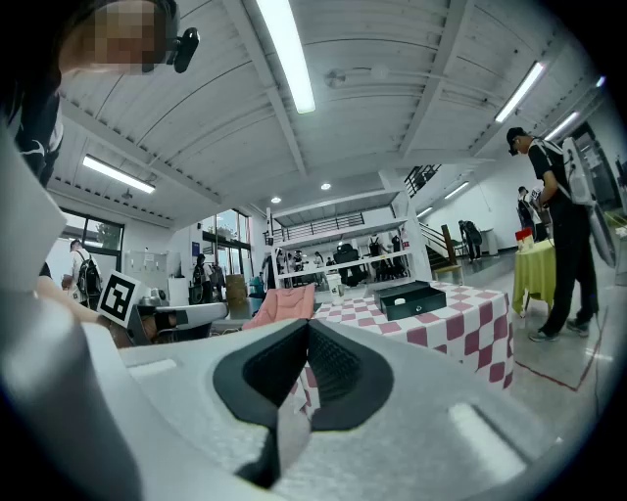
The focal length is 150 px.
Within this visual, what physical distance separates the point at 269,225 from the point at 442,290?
75.76 inches

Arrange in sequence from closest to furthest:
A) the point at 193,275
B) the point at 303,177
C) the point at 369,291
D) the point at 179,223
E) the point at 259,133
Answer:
1. the point at 369,291
2. the point at 259,133
3. the point at 303,177
4. the point at 179,223
5. the point at 193,275

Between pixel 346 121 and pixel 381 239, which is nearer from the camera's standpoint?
pixel 346 121

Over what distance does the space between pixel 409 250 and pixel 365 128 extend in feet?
6.204

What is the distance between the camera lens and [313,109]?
1.174m

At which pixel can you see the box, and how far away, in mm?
[414,296], 557 mm

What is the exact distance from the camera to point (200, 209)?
2.978 metres

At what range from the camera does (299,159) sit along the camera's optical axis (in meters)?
2.109

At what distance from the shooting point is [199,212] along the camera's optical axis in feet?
9.825

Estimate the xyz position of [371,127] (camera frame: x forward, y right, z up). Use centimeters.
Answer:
(180.1, 93.2, 182.4)

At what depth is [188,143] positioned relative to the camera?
1390 millimetres

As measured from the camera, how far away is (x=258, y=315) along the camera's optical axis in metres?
1.490

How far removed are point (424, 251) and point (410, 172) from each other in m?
4.731

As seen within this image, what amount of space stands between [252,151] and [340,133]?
53.25 inches

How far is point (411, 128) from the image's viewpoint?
1.655 m

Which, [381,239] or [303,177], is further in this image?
[381,239]

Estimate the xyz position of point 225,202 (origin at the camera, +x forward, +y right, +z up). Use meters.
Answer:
(2.837, -1.804, 0.962)

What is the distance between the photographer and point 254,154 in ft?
6.505
